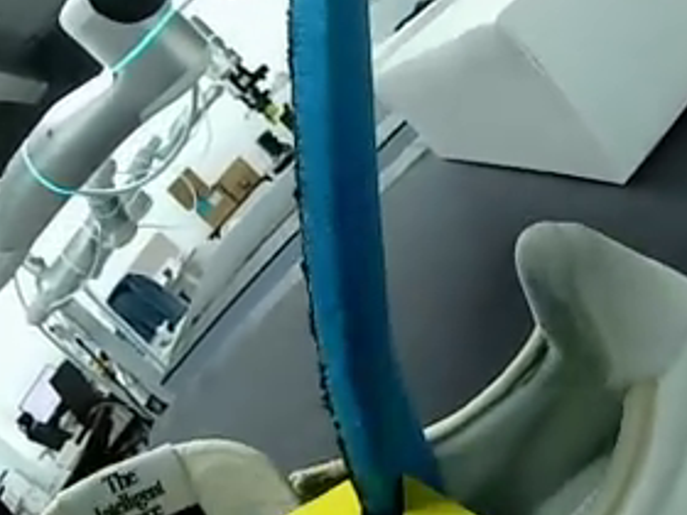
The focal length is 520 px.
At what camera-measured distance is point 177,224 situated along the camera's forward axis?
4467mm

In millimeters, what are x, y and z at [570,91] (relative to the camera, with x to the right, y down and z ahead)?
(136, -104, 283)

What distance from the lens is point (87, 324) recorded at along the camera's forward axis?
1890 millimetres

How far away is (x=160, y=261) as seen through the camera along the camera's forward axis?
4527 mm

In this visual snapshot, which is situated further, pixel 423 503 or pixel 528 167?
pixel 528 167

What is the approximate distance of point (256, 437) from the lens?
1.608 ft

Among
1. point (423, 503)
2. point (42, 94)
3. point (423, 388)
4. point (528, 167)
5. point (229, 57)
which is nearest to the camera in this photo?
point (423, 503)

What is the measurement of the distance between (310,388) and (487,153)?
0.944 feet

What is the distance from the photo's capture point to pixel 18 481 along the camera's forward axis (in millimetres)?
4614

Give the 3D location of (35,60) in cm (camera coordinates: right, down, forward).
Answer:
(-295.7, -190.8, 403.3)

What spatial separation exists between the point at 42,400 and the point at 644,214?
5.589 metres

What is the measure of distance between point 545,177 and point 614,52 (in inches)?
5.54

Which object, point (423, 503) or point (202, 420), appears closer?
point (423, 503)

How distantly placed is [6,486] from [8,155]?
3.552m

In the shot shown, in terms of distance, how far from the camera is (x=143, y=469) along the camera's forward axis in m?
0.120

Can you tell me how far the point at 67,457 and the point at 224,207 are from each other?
3016 millimetres

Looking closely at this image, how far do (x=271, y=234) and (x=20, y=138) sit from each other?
14.149 ft

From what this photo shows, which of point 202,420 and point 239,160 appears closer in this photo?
point 202,420

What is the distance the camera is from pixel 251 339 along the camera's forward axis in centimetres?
76.8

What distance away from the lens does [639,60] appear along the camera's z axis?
28.5 centimetres

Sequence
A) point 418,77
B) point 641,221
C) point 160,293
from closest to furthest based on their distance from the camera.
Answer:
point 641,221, point 418,77, point 160,293

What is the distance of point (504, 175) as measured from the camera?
0.477m

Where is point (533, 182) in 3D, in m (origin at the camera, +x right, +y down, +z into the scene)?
(0.161, -0.066, 0.416)
